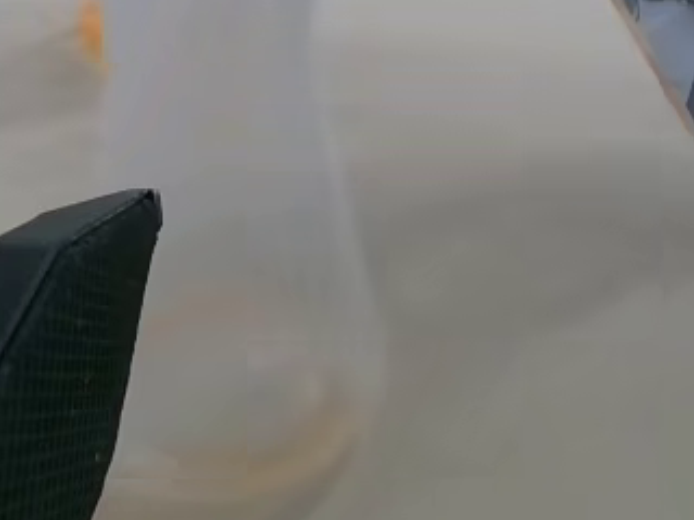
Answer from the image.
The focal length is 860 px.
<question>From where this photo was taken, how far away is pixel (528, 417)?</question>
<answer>223 mm</answer>
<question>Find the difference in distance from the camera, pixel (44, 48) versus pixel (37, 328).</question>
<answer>342 mm</answer>
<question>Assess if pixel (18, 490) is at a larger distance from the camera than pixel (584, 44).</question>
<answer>Nope</answer>
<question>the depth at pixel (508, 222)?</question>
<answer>301 mm</answer>
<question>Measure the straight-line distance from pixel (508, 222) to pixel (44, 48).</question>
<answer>250 mm</answer>
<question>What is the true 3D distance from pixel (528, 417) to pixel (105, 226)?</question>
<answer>158 mm</answer>
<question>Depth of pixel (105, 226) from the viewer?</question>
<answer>89 mm</answer>
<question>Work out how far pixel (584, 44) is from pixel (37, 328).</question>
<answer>439 mm</answer>
